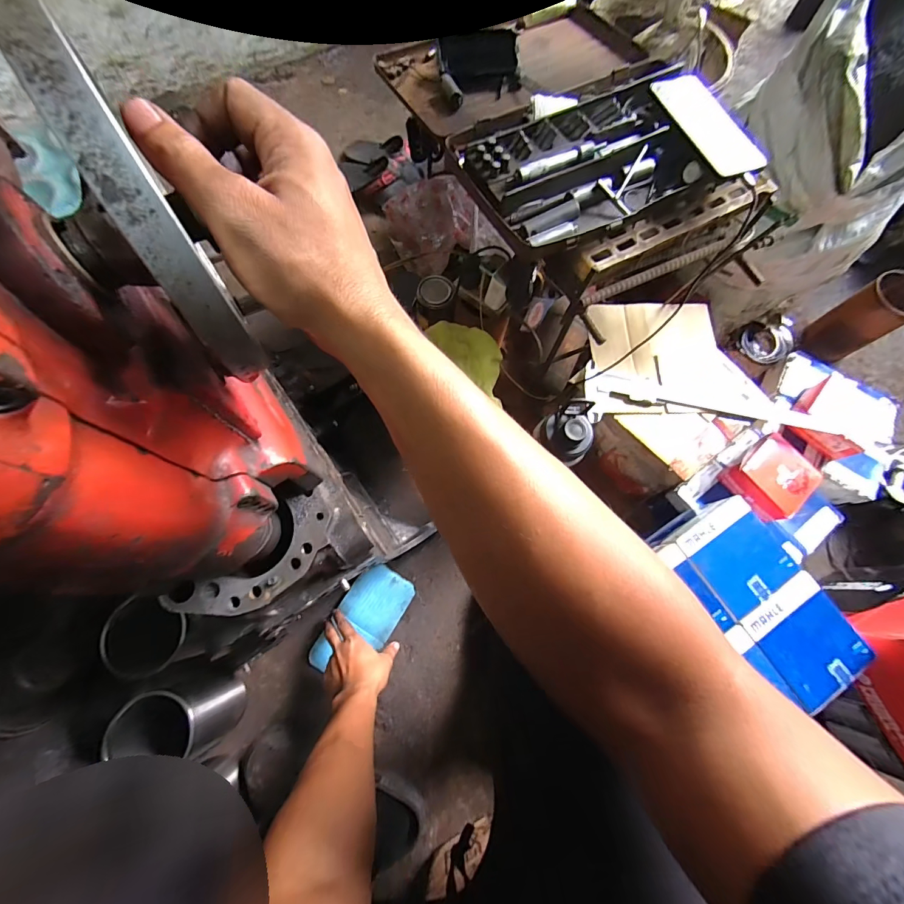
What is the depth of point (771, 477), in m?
0.62
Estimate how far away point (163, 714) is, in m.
0.51
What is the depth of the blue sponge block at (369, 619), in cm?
66.5
